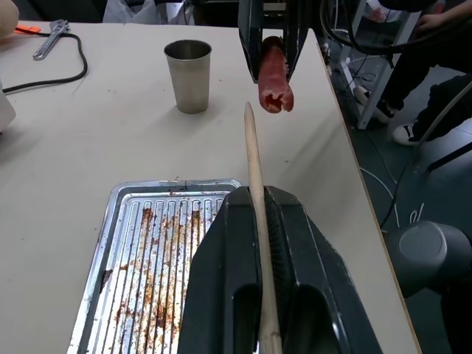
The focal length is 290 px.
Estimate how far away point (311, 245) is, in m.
0.07
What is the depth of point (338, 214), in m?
0.29
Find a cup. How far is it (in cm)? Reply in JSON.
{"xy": [189, 74], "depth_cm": 36.3}
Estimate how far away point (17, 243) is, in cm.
27.2
